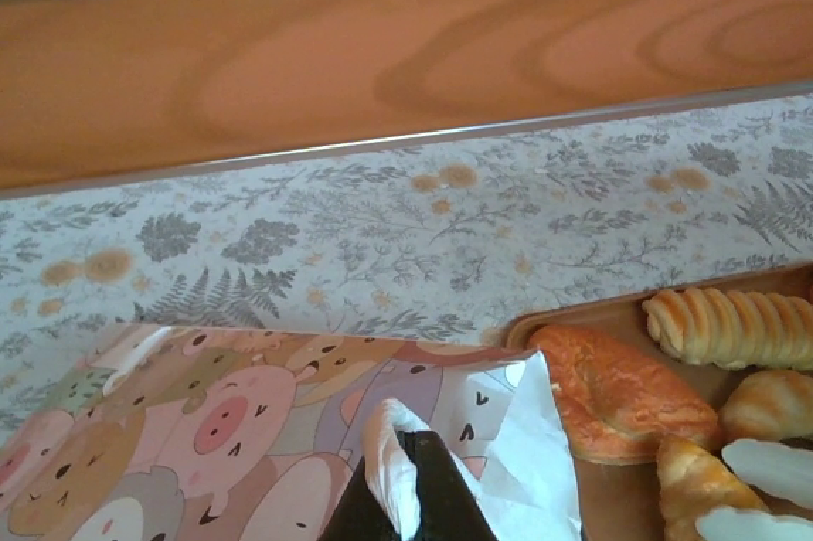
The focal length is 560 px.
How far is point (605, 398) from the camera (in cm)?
38.4
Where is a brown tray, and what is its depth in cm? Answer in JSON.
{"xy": [618, 494], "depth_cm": 37.6}
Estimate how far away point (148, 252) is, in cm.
50.9
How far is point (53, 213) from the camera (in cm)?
53.5
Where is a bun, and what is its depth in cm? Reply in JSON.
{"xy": [618, 401], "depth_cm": 37.9}
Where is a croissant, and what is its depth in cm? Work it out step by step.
Pixel: (735, 330)
Edges: (737, 368), (743, 292)
Size in pixels = √((743 - 737)² + (368 - 292)²) = 76 px
Physical size ≈ 6.2 cm
Distance from the camera = focal length · physical size / size in pixels = 560 · 6.2 / 76 = 45.7 cm
